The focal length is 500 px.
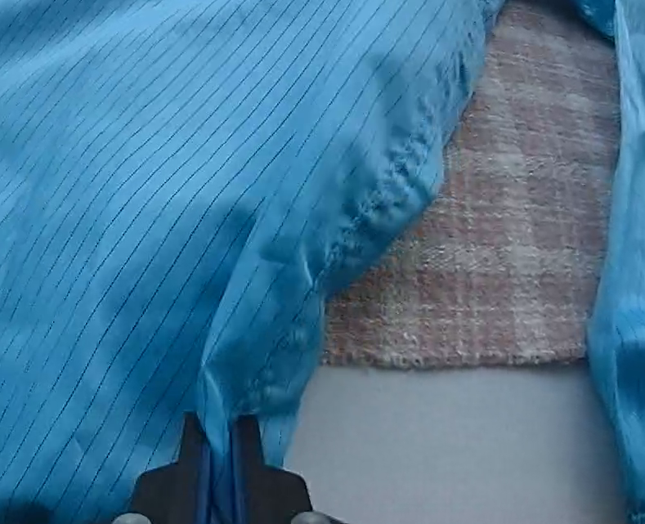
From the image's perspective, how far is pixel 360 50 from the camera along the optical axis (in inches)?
5.71

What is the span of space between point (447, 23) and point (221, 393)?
14.6cm

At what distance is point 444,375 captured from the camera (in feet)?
0.478

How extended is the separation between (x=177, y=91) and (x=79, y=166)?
0.041 meters

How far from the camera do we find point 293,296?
11.7 centimetres

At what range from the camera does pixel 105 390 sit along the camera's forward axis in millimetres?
110

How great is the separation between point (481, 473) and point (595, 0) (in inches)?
9.23

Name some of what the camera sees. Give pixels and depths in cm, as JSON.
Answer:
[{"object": "blue pinstriped jacket", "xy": [72, 95], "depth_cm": 15.1}, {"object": "pink checked cloth", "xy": [513, 242], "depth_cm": 16.3}]

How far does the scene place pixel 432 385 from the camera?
14.4 centimetres

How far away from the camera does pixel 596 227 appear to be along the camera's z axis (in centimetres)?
17.0

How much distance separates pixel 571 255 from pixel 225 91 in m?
0.130

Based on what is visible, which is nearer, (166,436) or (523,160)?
(166,436)

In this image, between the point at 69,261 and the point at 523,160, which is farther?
the point at 523,160

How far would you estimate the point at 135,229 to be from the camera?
4.86 inches

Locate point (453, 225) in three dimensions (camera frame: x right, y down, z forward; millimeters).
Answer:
(44, -12, 163)

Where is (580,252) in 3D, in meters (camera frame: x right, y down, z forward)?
(0.094, -0.005, 0.166)

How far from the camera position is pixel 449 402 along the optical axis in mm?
143
